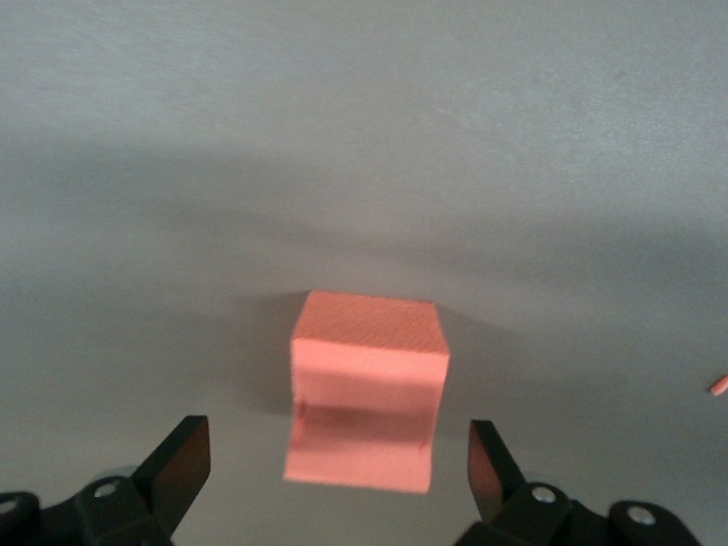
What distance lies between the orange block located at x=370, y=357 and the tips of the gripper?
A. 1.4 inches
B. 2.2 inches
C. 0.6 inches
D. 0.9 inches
A
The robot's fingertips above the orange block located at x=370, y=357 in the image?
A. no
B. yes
A
